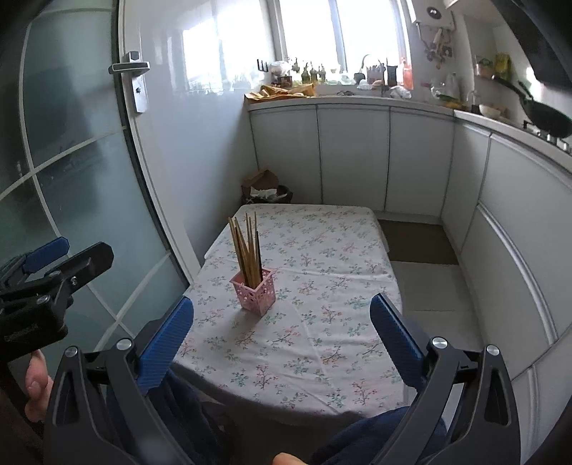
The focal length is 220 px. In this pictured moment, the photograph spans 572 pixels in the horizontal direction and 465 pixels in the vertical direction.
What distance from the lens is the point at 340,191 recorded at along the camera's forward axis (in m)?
1.289

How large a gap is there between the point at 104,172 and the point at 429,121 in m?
1.375

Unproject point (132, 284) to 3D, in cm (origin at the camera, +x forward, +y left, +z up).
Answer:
(44.2, 36.9, -11.5)

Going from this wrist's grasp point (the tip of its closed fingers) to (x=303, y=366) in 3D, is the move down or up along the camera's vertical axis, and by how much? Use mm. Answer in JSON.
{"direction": "down", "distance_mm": 231}

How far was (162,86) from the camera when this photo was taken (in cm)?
53.3

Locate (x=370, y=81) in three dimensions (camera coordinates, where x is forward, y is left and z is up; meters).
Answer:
(1.188, -0.629, 1.114)

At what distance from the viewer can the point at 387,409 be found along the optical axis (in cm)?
28.3

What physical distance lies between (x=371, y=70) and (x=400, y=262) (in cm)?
137.9

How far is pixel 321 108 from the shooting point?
1.032 meters

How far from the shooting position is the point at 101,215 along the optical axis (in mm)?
355

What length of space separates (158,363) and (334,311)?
49.4 cm

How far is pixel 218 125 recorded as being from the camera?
0.901 meters

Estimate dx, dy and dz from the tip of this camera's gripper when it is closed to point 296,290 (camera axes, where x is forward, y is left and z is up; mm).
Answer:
(452, -36, -108)

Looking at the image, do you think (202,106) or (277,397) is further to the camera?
(202,106)

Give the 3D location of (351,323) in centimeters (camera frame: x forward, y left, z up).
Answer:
(47.0, -16.2, -20.2)

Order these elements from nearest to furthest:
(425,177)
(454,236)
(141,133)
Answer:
(141,133)
(454,236)
(425,177)

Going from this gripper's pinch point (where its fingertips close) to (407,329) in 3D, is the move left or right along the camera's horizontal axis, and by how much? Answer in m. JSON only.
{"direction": "right", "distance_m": 0.052}

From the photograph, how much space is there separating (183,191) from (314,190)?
0.823 meters

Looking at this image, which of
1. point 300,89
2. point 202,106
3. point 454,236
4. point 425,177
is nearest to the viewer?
point 202,106

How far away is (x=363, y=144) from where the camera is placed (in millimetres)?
1079

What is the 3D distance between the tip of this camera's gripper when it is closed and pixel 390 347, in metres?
0.068

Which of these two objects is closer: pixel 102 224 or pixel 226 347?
pixel 102 224

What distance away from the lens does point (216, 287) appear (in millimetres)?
615

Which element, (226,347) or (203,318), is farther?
(203,318)

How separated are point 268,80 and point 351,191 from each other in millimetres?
1037

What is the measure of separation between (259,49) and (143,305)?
5.378ft

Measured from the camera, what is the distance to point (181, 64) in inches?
22.79
